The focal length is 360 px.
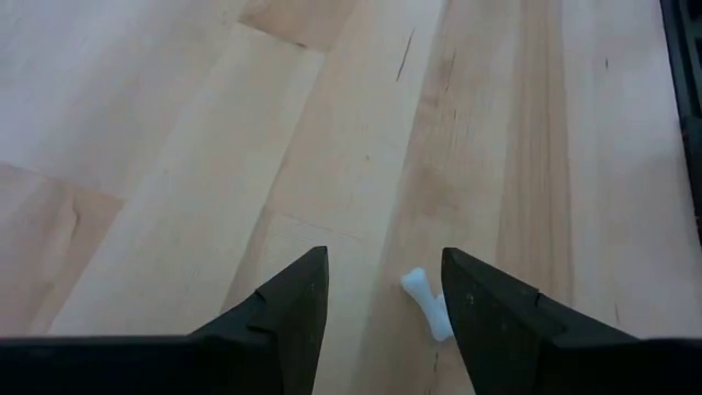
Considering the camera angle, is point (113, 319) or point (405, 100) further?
point (405, 100)

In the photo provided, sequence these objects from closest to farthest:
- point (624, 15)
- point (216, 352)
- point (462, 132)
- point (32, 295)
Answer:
point (216, 352) < point (32, 295) < point (462, 132) < point (624, 15)

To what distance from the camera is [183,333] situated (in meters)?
0.108

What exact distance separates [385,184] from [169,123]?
0.085m

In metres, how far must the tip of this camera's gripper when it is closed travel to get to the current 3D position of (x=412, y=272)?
0.023

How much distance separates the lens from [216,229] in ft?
0.399

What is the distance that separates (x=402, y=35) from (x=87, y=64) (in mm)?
135

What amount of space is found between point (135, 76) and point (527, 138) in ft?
0.554

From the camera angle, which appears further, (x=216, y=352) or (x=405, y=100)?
(x=405, y=100)

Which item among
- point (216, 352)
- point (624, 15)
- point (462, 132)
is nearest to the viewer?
point (216, 352)

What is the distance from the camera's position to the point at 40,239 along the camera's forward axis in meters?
0.110

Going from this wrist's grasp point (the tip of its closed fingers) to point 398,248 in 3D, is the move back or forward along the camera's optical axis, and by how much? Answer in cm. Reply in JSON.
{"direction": "forward", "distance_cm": 2.2}

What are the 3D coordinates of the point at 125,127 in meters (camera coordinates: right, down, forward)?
(-0.083, -0.027, 0.129)

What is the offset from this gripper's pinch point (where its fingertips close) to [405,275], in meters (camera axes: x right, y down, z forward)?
(0.008, 0.008, 0.018)

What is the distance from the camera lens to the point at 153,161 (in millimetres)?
126

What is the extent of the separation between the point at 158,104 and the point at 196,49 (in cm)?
3.1

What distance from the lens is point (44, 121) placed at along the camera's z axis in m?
0.124

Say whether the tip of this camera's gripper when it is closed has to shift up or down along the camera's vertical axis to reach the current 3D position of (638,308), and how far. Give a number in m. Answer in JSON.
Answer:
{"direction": "down", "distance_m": 0.024}

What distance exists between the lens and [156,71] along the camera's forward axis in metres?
0.140

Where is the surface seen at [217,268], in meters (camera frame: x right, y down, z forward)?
(-0.045, 0.022, 0.117)

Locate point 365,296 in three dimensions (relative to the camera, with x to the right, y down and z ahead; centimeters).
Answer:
(0.4, 3.3, 12.3)

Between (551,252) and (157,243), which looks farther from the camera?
(551,252)

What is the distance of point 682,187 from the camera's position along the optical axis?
0.171 metres

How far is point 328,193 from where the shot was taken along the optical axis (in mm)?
134

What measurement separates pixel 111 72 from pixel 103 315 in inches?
3.59

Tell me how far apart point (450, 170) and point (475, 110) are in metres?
0.037

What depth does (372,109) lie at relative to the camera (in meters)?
0.153
